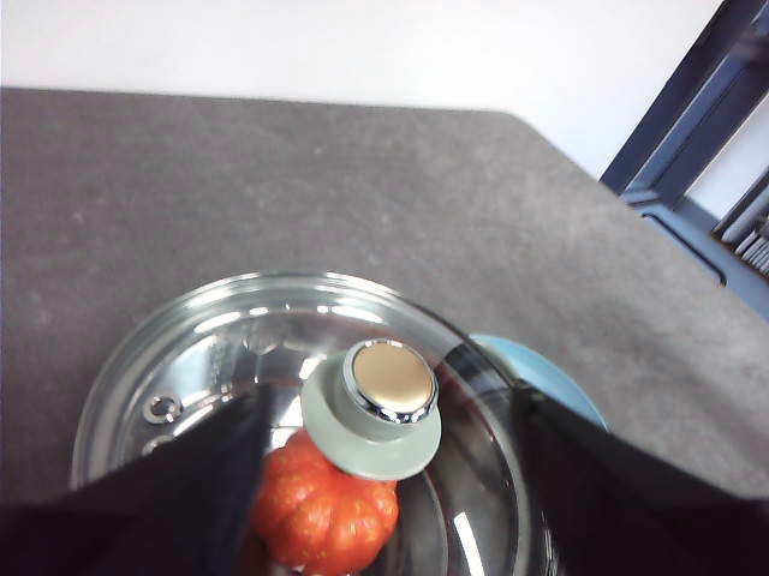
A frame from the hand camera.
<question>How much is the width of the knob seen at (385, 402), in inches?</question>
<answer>2.3 in</answer>
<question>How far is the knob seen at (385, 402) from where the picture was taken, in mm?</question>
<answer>Roughly 229 mm from the viewpoint.</answer>
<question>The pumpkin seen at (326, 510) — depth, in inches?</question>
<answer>The pumpkin seen at (326, 510) sits about 10.9 in away.</answer>
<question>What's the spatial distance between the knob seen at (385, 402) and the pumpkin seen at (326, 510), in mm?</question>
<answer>86 mm</answer>
